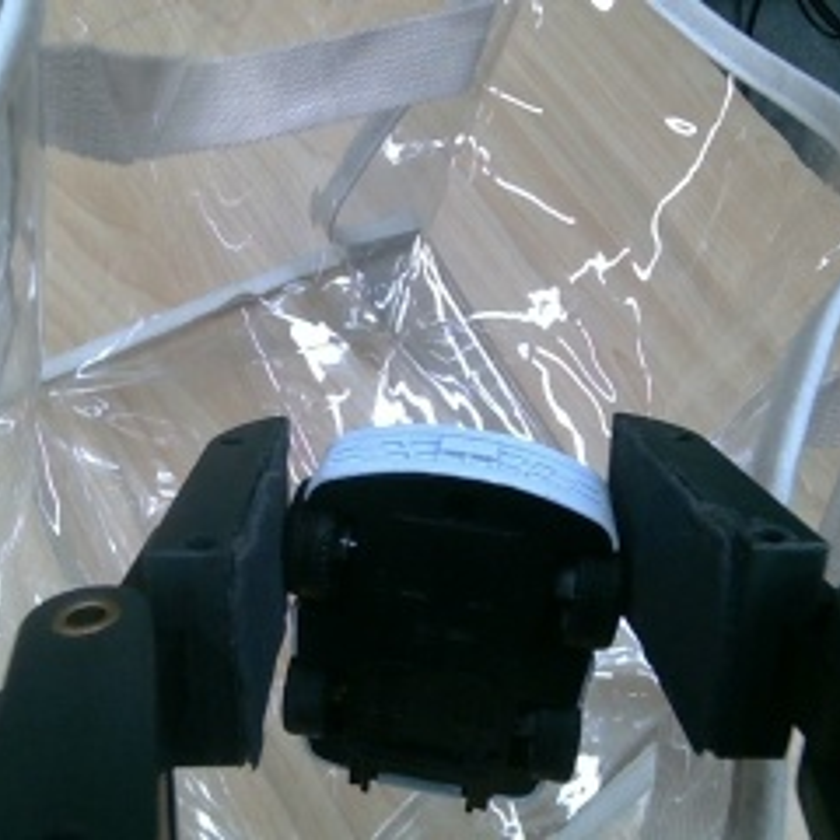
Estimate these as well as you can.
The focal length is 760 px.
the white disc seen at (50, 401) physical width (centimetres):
No white disc visible
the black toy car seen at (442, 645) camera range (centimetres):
9.4
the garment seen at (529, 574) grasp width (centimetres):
Garment not visible
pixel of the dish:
No dish in this image
